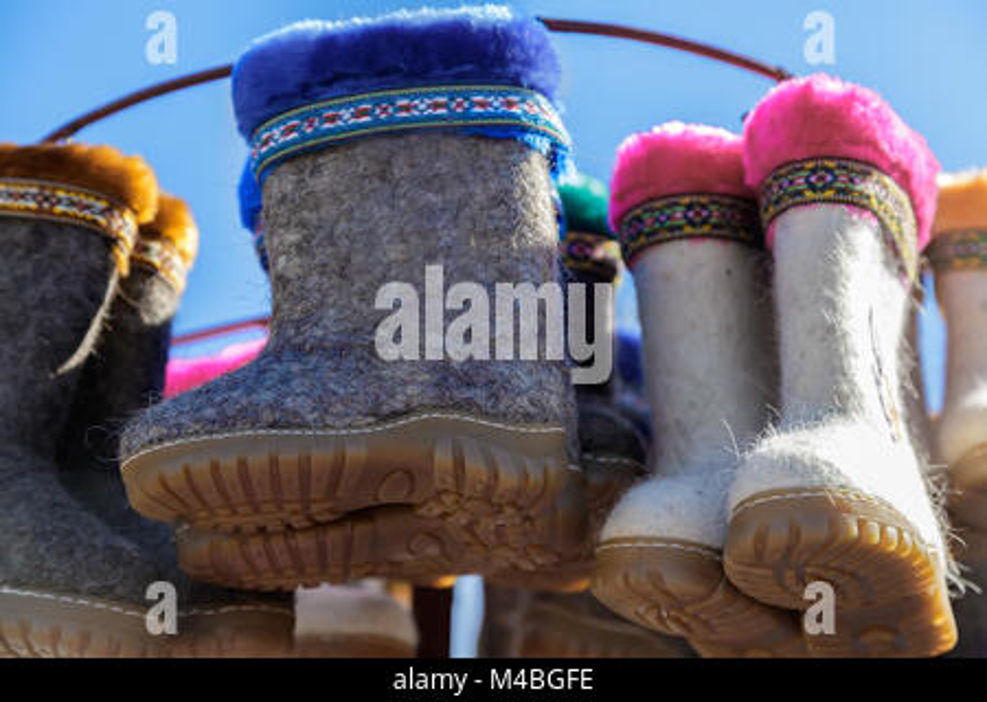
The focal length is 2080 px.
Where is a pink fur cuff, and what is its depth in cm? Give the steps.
Location: (838, 137)
Edges: (753, 110), (937, 170)
Size in the image = √((937 − 753)² + (170 − 110)²) = 194 px
Real size ≈ 8.8 cm
Depth = focal length × real size / size in the image = 2080 × 8.8 / 194 = 94.4 cm
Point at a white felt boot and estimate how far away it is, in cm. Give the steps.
Location: (841, 385)
Edges: (827, 82), (849, 652)
Size in the image = √((849 − 827)² + (652 − 82)²) = 570 px
Real size ≈ 24.7 cm
Depth = focal length × real size / size in the image = 2080 × 24.7 / 570 = 90.1 cm
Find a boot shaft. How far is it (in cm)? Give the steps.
Location: (696, 290)
Edges: (674, 123), (718, 461)
Size in the image = √((718 − 674)² + (461 − 123)²) = 341 px
Real size ≈ 16.1 cm
Depth = focal length × real size / size in the image = 2080 × 16.1 / 341 = 98.2 cm
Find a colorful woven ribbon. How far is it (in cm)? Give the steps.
Location: (411, 117)
Edges: (257, 130), (558, 115)
Size in the image = √((558 − 257)² + (130 − 115)²) = 301 px
Real size ≈ 13.2 cm
Depth = focal length × real size / size in the image = 2080 × 13.2 / 301 = 91.2 cm
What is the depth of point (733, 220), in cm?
99.1
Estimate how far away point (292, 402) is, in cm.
84.8
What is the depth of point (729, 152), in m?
0.992
